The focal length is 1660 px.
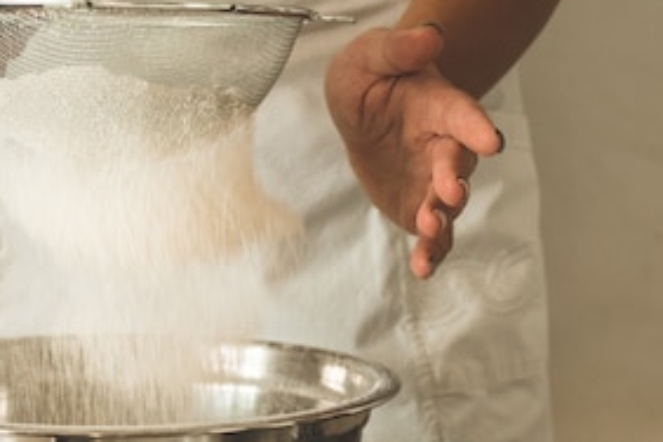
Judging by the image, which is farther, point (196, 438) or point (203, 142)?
point (203, 142)

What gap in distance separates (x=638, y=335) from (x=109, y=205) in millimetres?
1091

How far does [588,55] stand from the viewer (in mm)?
1816

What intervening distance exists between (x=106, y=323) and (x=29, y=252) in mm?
379

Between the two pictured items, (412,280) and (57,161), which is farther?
(412,280)

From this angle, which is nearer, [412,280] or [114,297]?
[114,297]

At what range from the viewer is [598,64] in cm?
182

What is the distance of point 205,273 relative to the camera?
3.16 feet

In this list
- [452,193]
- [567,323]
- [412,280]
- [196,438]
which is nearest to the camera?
[196,438]

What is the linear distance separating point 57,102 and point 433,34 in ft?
0.74

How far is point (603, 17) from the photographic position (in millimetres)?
1817

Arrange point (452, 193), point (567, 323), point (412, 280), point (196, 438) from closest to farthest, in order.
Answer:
point (196, 438)
point (452, 193)
point (412, 280)
point (567, 323)

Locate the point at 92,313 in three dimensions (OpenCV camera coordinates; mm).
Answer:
(-138, 54, 954)

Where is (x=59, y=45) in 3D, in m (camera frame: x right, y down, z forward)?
(-0.15, -0.09, 0.88)

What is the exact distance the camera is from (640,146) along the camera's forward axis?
6.09 feet

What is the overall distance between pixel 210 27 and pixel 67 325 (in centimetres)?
26

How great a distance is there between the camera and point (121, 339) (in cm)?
90

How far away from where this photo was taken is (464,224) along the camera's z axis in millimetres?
1357

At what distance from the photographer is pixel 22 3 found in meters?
0.82

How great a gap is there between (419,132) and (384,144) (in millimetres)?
90

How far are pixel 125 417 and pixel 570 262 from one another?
3.39ft

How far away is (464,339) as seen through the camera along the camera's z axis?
52.7 inches

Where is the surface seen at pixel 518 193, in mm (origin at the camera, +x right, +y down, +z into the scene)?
(153, -22, 1384)
